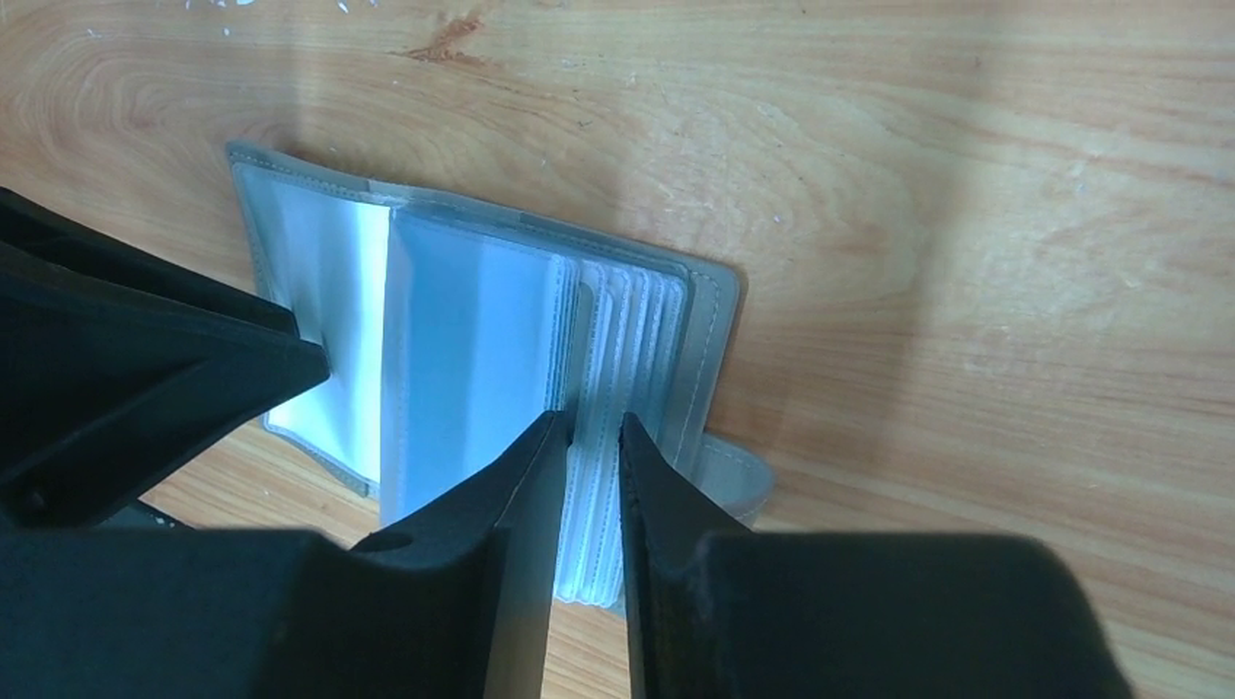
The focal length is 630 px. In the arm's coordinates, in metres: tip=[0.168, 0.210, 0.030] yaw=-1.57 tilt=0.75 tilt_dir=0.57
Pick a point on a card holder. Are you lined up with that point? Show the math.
Card holder: at (491, 313)
Going straight down, the gripper lands at: (610, 411)
Offset right in the image ~ -0.034 m
Offset up in the image ~ 0.023 m
Image right, in the arm's axes = (cos(yaw), sin(yaw)) = (cos(-1.57), sin(-1.57)) = (0.001, -1.000)
Image up, in the arm's axes = (-sin(yaw), cos(yaw)) = (1.000, 0.001)
Move = offset right * image right + offset up * image up = -0.034 * (0.001, -1.000) + 0.023 * (1.000, 0.001) = (0.023, 0.034) m
Target = tip + move = (0.168, 0.210) + (0.023, 0.034) = (0.191, 0.244) m
Distance to move = sqrt(0.023**2 + 0.034**2) = 0.041 m
Lined up (within 0.02 m)? 0.041 >= 0.02, so no
